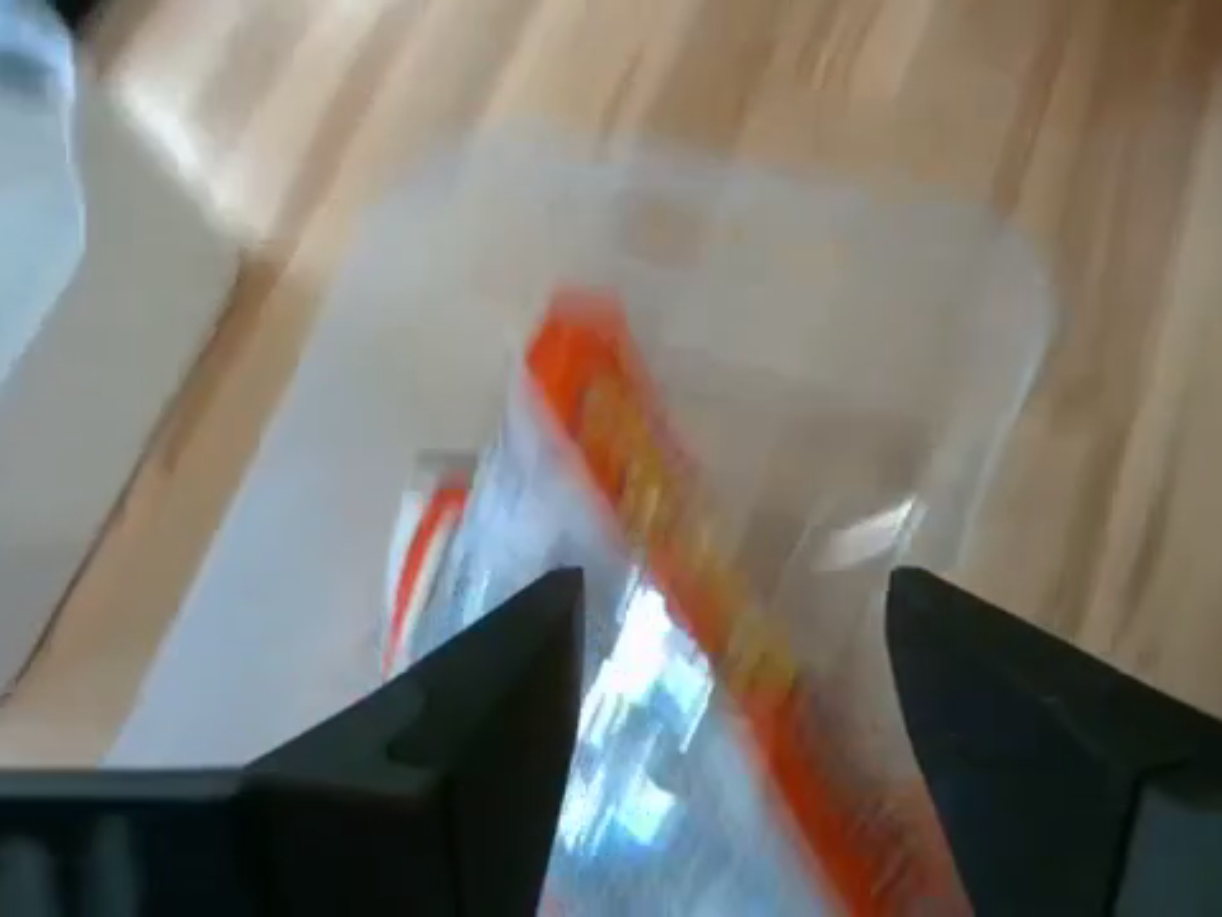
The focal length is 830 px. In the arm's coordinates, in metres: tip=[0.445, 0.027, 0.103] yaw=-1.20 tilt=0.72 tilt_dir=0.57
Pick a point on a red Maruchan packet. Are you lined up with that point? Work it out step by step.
Red Maruchan packet: pixel (706, 612)
Going straight down, the gripper lands at: (759, 630)
Gap right in the image ≈ -0.007 m
Gap up in the image ≈ 0.003 m
Image right, in the arm's axes = (cos(yaw), sin(yaw)) = (cos(-1.20), sin(-1.20)) = (0.362, -0.932)
Image up, in the arm's axes = (-sin(yaw), cos(yaw)) = (0.932, 0.362)
Move = gap right × image right + gap up × image up = -0.007 × (0.362, -0.932) + 0.003 × (0.932, 0.362) = (0.000, 0.008) m
Goal = tip + move = (0.445, 0.027) + (0.000, 0.008) = (0.445, 0.035) m
Distance to move = √(0.000² + 0.008²) = 0.008 m
Lined up (within 0.02 m)? 0.008 < 0.02, so yes
